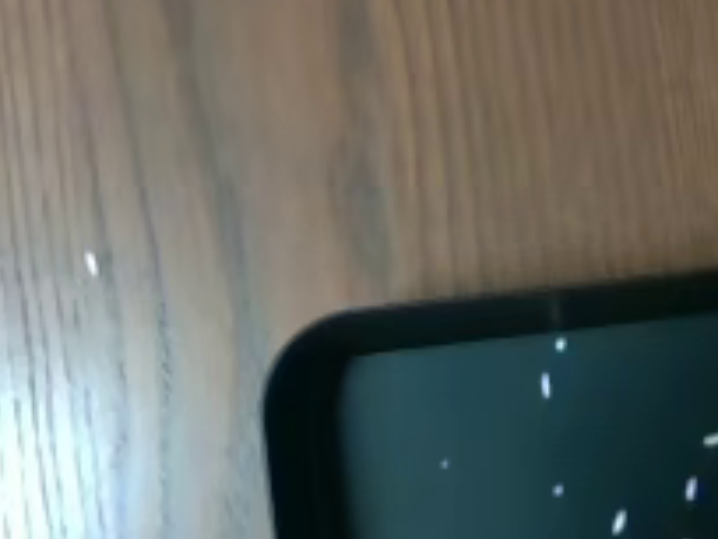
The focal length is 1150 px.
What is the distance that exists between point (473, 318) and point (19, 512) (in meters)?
0.141

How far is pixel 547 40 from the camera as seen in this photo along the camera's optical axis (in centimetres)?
33.8

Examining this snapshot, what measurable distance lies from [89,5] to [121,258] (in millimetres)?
77

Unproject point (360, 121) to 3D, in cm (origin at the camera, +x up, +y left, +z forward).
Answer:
(4.3, 0.0, 33.6)

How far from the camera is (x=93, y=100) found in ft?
1.107

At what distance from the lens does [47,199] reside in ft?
1.099

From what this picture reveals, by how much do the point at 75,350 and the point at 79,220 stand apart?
0.038m

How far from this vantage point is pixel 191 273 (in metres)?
0.332

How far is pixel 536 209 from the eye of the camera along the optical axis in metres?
0.333

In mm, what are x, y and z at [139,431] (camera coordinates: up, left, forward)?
(-47, 63, 328)

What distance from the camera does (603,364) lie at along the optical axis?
0.325 meters

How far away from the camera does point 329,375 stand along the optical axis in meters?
0.322

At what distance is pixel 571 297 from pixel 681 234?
0.043 m

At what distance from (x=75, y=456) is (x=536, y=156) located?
0.521 ft

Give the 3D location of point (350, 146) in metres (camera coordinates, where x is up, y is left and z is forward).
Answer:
(0.036, 0.003, 0.335)

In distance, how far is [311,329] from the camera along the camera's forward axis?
0.302 m

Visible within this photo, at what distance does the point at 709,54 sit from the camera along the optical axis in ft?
1.106

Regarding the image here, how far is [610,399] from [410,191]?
0.269ft
